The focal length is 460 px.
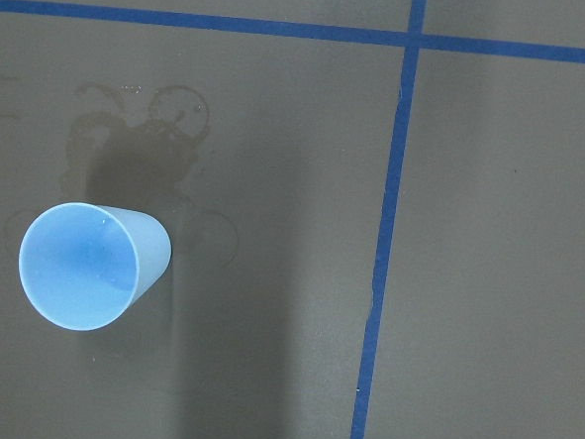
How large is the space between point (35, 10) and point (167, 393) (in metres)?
0.32

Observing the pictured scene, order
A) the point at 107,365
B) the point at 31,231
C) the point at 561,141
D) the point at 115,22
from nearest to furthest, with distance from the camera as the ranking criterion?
the point at 31,231
the point at 561,141
the point at 115,22
the point at 107,365

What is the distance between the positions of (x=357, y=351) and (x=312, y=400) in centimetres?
5.2

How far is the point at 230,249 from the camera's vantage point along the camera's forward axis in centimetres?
34.7

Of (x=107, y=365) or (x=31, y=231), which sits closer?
(x=31, y=231)

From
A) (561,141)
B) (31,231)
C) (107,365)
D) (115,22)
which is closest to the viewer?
(31,231)

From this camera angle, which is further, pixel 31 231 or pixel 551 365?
pixel 551 365

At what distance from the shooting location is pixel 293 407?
353mm

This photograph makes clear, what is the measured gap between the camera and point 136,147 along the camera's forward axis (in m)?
0.35

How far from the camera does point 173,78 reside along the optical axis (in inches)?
13.40

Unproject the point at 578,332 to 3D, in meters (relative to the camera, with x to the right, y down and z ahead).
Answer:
(0.204, 0.081, 0.330)

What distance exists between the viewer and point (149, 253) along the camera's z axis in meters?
0.30

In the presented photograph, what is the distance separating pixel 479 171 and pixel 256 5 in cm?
20.1

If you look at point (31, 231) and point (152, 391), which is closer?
point (31, 231)

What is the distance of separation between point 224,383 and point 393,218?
0.18 metres

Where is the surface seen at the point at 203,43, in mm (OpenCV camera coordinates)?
(-66, -131, 336)

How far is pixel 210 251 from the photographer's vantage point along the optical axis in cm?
34.9

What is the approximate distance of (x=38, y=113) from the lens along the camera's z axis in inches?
13.87

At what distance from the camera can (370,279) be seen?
13.36 inches

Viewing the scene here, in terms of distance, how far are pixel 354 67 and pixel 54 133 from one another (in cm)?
23.5

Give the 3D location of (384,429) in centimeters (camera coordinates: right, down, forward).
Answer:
(6.9, 15.8, 34.8)

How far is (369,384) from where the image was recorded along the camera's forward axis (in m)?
0.35

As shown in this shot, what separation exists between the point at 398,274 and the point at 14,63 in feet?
1.10
